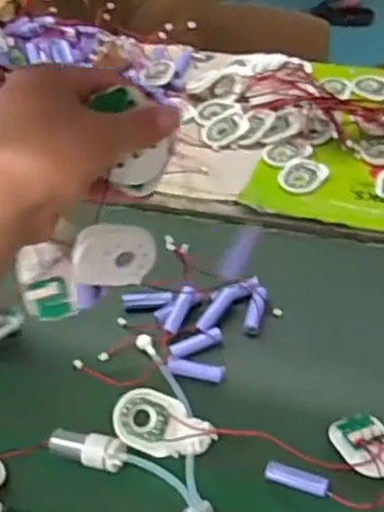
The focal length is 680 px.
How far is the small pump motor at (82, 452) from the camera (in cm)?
55.3
